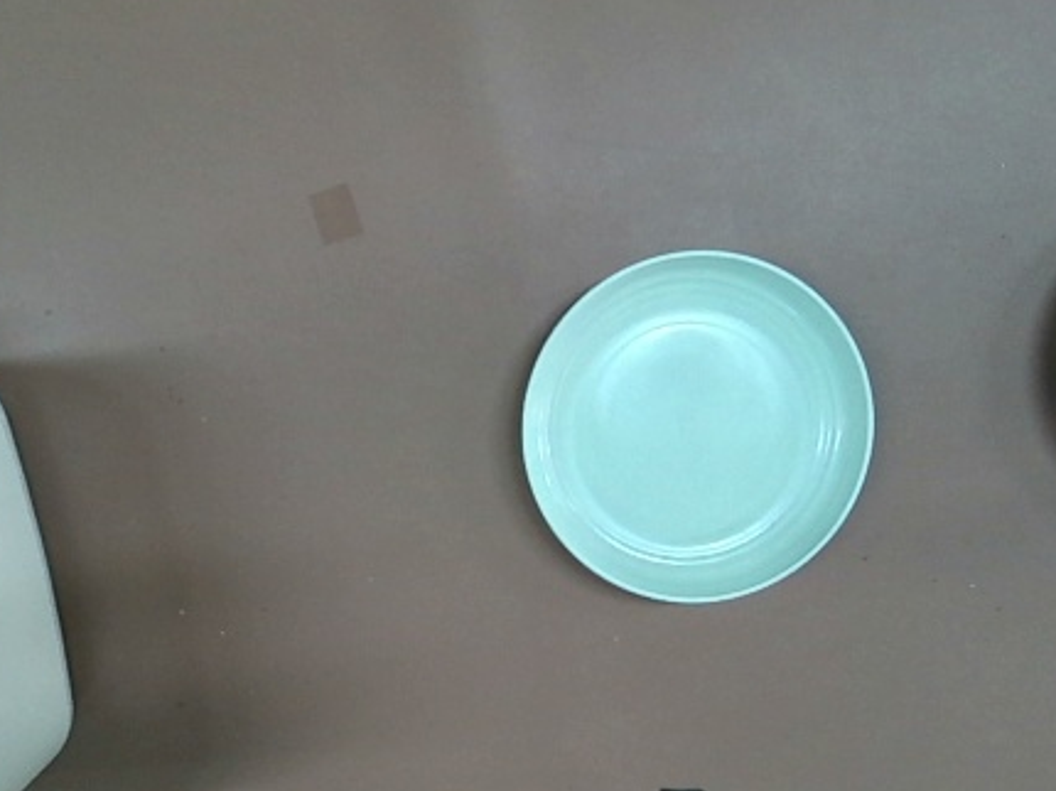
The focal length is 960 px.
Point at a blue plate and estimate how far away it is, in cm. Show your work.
Location: (698, 394)
Edges: (524, 426), (873, 426)
Apparent size = 873 - 524 = 349 px
Physical size ~ 19.8 cm
Distance = focal length * physical size / apparent size = 960 * 19.8 / 349 = 54.5 cm
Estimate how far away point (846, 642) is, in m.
0.569
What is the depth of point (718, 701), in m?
0.573
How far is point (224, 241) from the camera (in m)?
0.547
